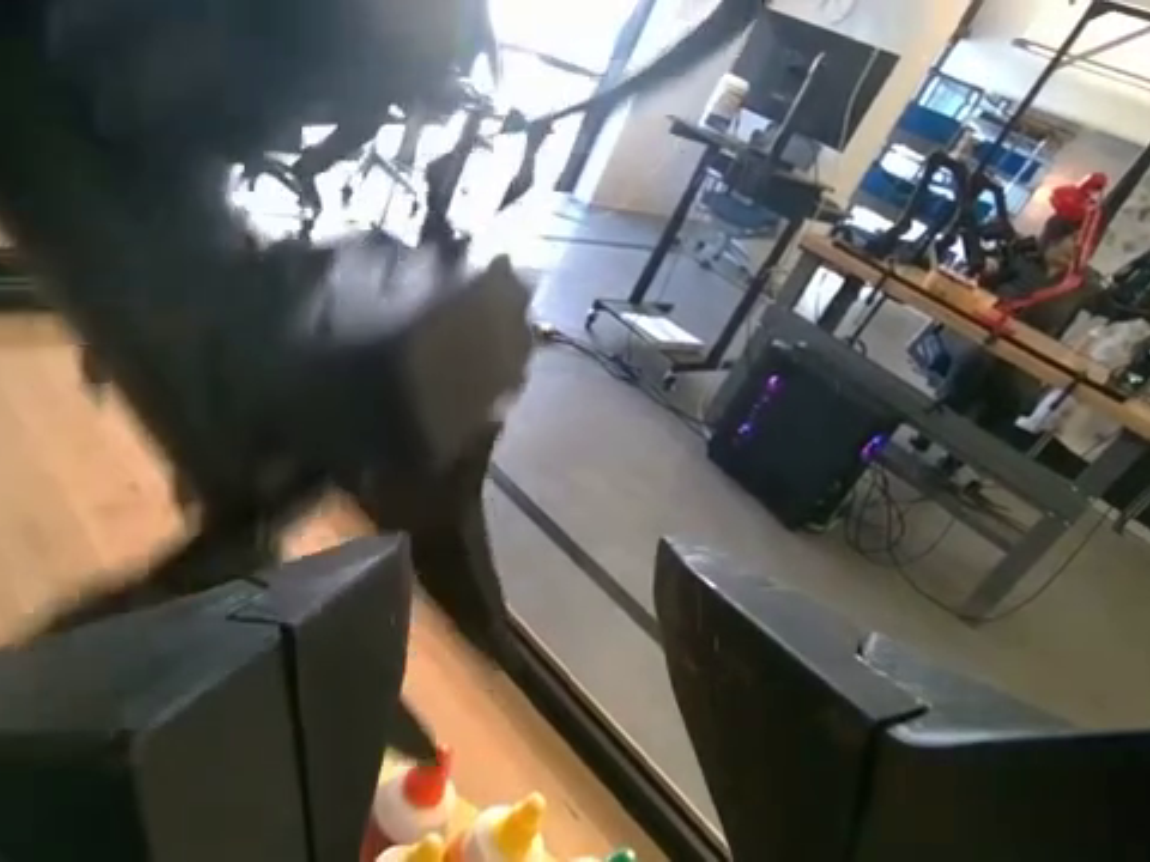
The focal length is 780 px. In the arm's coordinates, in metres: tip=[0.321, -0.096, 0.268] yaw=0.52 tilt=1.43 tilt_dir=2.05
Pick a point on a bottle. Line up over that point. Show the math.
Bottle: pixel (415, 793)
Spot straight below the gripper: below the picture
Error right in the picture ≈ 0.026 m
Error up in the picture ≈ 0.095 m
Picture right, in the arm's axes = (cos(yaw), sin(yaw)) = (cos(0.52), sin(0.52)) = (0.868, 0.497)
Picture up, in the arm's axes = (-sin(yaw), cos(yaw)) = (-0.497, 0.868)
Move = error right * picture right + error up * picture up = 0.026 * (0.868, 0.497) + 0.095 * (-0.497, 0.868) = (-0.025, 0.095) m
Goal = tip + move = (0.321, -0.096) + (-0.025, 0.095) = (0.296, -0.001) m
Distance to move = sqrt((-0.025)^2 + 0.095^2) = 0.098 m
Lined up before moving (within 0.02 m)? 0.098 >= 0.02, so no
